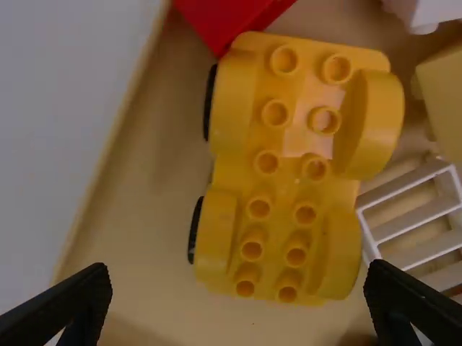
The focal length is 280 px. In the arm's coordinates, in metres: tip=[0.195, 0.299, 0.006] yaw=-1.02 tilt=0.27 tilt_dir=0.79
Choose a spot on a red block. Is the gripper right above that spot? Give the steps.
Red block: pixel (231, 15)
Where the gripper would land: (238, 277)
Offset right in the image ≈ -0.001 m
Offset up in the image ≈ 0.080 m
Image right, in the arm's axes = (cos(yaw), sin(yaw)) = (cos(-1.02), sin(-1.02)) = (0.523, -0.852)
Image up, in the arm's axes = (-sin(yaw), cos(yaw)) = (0.852, 0.523)
Move = offset right · image right + offset up · image up = -0.001 · (0.523, -0.852) + 0.080 · (0.852, 0.523) = (0.068, 0.043) m
Goal = tip + move = (0.195, 0.299) + (0.068, 0.043) = (0.263, 0.342) m
Length of the move = √(0.068² + 0.043²) = 0.080 m
Lined up (within 0.02 m)? 0.080 ≥ 0.02, so no
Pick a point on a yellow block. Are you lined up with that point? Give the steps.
Yellow block: pixel (443, 100)
Where the gripper would land: (238, 277)
Offset right in the image ≈ 0.065 m
Offset up in the image ≈ 0.058 m
Image right, in the arm's axes = (cos(yaw), sin(yaw)) = (cos(-1.02), sin(-1.02)) = (0.523, -0.852)
Image up, in the arm's axes = (-sin(yaw), cos(yaw)) = (0.852, 0.523)
Move = offset right · image right + offset up · image up = 0.065 · (0.523, -0.852) + 0.058 · (0.852, 0.523) = (0.083, -0.025) m
Goal = tip + move = (0.195, 0.299) + (0.083, -0.025) = (0.278, 0.274) m
Length of the move = √(0.083² + (-0.025)²) = 0.087 m
Lined up (within 0.02 m)? 0.087 ≥ 0.02, so no
